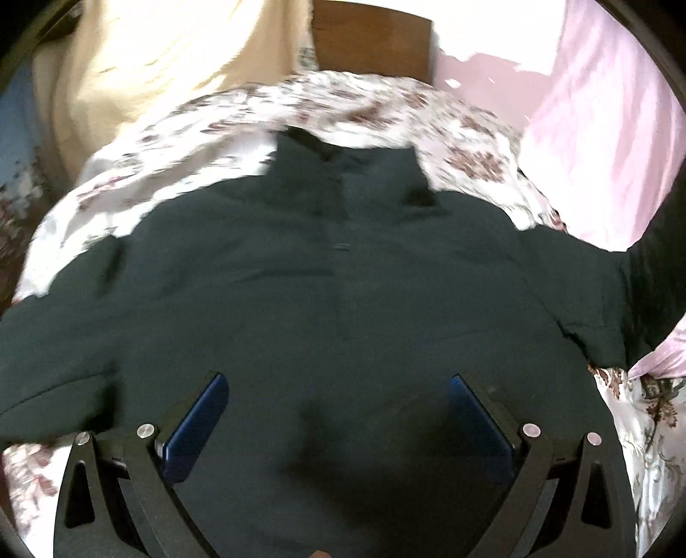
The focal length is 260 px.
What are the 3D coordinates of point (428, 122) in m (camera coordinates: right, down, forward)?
(0.265, -0.517, 0.619)

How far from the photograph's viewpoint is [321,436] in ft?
0.542

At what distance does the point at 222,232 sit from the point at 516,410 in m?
0.335

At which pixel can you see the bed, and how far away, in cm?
(206,142), 36.6 cm

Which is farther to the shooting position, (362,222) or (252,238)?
(362,222)

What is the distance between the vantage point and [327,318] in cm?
22.5

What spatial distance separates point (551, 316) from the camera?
0.240 metres

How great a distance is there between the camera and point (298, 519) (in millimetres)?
127

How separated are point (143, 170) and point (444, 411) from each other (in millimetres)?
529

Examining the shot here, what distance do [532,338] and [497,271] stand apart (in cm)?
9.0

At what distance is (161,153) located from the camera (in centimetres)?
36.7

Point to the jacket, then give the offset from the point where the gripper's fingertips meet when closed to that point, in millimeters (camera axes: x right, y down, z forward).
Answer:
(335, 275), offset (-3, -57, 122)

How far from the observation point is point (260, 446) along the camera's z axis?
156 millimetres

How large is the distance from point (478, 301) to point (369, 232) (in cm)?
14.1

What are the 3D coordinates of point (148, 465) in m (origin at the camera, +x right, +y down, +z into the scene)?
(-0.052, 0.045, 0.047)

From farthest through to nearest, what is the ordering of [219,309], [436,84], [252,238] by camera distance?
[436,84] > [252,238] > [219,309]

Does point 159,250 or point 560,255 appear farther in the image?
point 560,255

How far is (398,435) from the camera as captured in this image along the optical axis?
16.8 centimetres

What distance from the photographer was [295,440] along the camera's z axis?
16.2 cm
